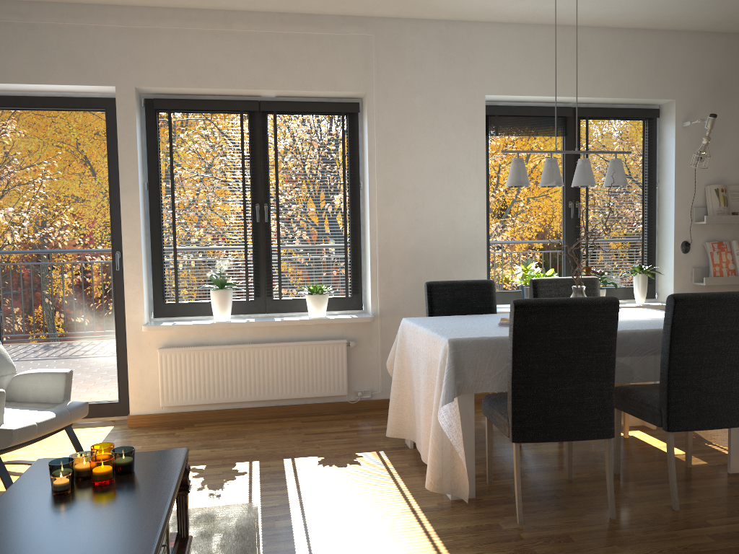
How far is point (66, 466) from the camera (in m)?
2.090
